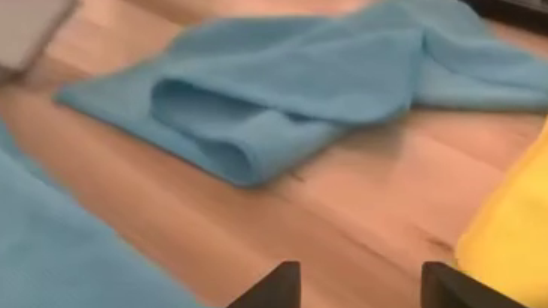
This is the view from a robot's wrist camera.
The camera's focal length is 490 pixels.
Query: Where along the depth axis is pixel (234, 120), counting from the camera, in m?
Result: The distance from the camera to pixel (234, 120) is 0.258m.
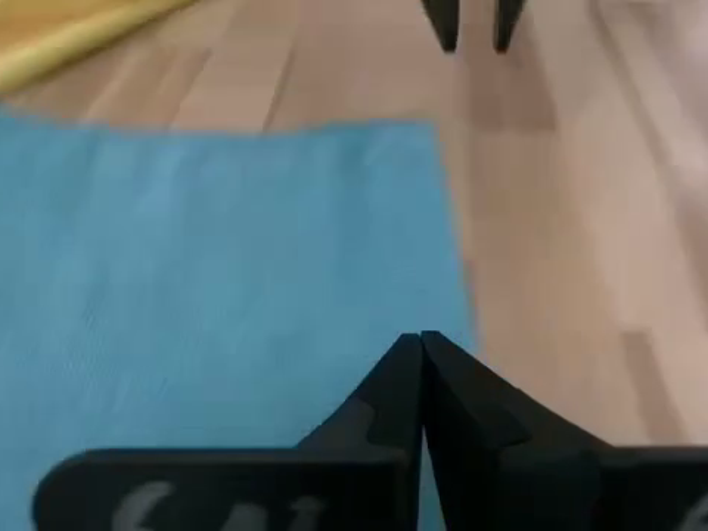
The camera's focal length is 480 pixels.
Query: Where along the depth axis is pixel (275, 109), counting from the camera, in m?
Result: The distance from the camera to pixel (275, 109) is 0.228m.
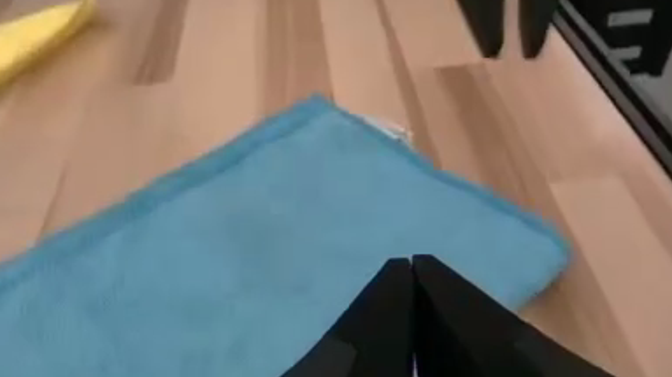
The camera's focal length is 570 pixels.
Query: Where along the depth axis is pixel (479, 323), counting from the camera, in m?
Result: The distance from the camera to pixel (479, 323) is 0.075m.
